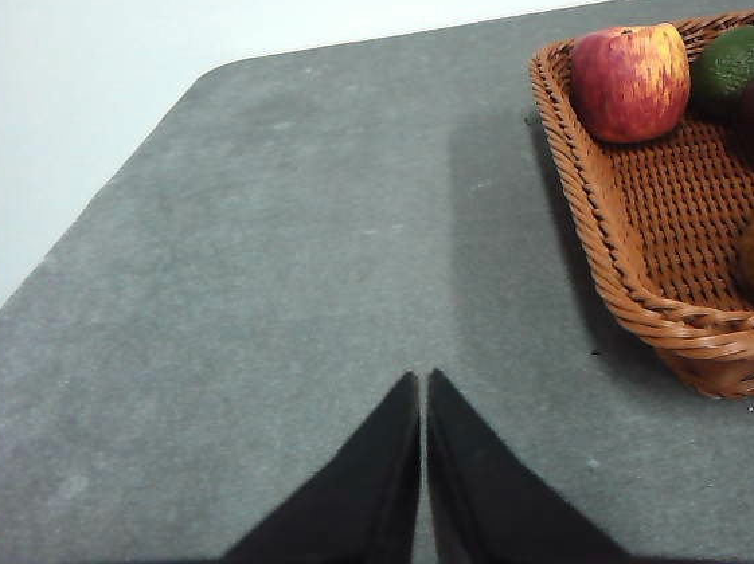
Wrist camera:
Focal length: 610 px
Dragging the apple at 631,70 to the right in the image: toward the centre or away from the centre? away from the centre
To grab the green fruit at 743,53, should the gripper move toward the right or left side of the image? right
